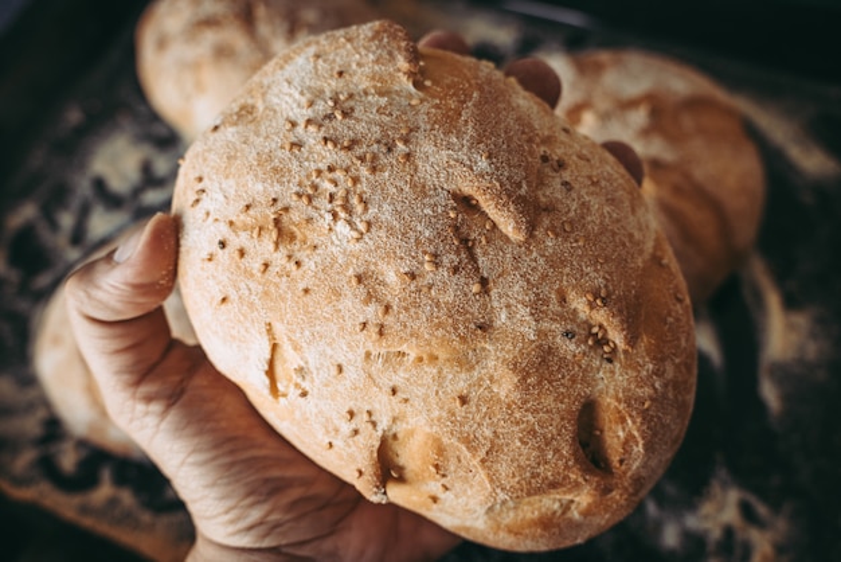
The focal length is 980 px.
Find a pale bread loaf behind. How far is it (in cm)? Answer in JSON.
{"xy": [673, 152], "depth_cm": 44.9}
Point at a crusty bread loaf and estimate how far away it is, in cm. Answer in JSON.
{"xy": [439, 288], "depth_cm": 30.2}
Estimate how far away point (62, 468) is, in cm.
46.3
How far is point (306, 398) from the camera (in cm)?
31.2
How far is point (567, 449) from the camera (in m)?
0.310
